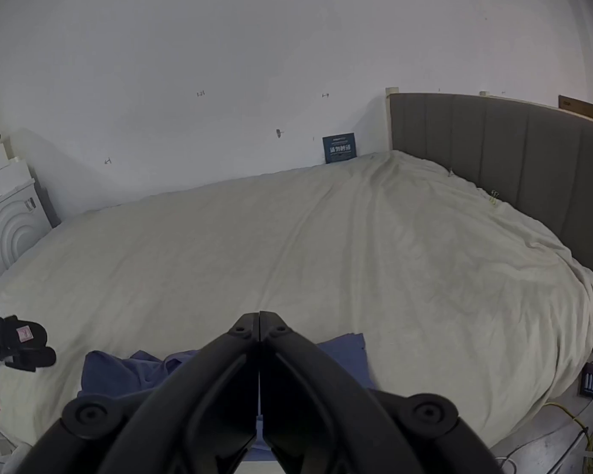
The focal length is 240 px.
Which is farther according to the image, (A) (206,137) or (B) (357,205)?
(A) (206,137)

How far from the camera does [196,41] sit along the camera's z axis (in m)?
0.83

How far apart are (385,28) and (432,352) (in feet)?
4.68

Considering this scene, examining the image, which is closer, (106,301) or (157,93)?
(106,301)

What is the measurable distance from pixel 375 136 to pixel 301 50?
59.6 cm

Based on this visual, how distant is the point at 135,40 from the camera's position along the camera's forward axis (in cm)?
74.7

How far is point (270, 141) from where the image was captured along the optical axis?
1.16 meters

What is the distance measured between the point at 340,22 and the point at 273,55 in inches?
15.92

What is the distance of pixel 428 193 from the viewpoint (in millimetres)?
659

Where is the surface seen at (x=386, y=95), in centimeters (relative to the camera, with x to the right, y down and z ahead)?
(49.6, -71.3, 107.2)

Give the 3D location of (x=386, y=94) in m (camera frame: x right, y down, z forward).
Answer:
(0.496, -0.716, 1.071)

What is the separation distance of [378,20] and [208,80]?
959 mm

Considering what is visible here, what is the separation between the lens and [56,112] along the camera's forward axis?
0.80 metres

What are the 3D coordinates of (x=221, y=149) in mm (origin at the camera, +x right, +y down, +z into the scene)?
(-373, -443, 1135)

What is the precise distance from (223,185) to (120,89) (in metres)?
0.79

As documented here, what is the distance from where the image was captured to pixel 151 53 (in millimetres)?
809

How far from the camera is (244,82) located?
3.235 feet

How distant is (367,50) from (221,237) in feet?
3.85

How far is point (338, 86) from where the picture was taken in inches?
41.81

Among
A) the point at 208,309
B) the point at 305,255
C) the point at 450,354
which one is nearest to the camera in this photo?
the point at 450,354

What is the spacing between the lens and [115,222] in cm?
84.6

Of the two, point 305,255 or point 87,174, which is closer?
point 305,255

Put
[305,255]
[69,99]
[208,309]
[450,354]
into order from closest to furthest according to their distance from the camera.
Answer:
[450,354] < [208,309] < [305,255] < [69,99]
